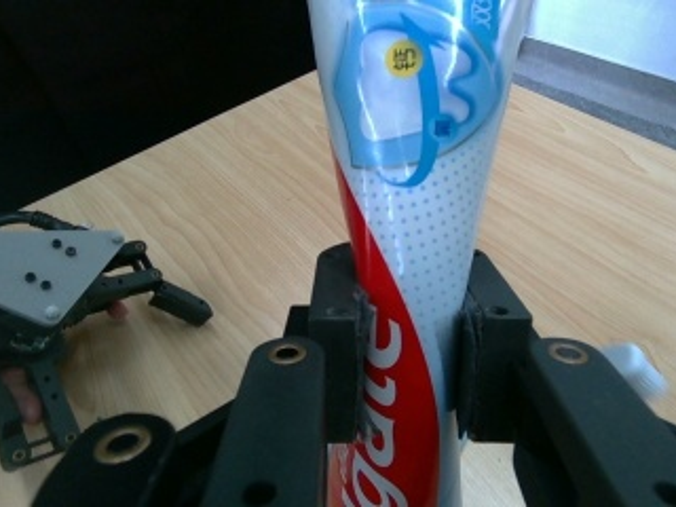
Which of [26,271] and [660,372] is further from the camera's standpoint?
[660,372]

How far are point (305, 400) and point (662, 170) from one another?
44.1 centimetres

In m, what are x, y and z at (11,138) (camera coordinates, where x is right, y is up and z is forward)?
(-0.747, 0.265, 1.080)

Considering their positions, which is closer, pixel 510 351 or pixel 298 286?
pixel 510 351

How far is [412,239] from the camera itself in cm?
7.6

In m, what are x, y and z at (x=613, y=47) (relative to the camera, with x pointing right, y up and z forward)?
(0.897, 0.670, 1.442)

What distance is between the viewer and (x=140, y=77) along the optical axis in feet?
3.836

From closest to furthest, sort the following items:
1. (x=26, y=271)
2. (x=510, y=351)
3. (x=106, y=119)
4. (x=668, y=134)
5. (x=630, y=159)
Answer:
(x=510, y=351) < (x=26, y=271) < (x=630, y=159) < (x=106, y=119) < (x=668, y=134)

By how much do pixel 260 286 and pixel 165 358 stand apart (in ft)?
0.274

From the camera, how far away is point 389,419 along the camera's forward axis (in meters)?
0.081

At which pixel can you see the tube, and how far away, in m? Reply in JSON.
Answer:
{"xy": [408, 243], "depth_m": 0.076}

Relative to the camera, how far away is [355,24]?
0.068 meters

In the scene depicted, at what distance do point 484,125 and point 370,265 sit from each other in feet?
0.096

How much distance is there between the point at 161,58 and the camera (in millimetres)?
1172

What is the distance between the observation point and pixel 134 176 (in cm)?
47.2

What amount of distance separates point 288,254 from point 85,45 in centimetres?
99.5

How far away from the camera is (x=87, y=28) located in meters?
1.051

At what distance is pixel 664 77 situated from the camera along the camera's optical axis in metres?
1.374
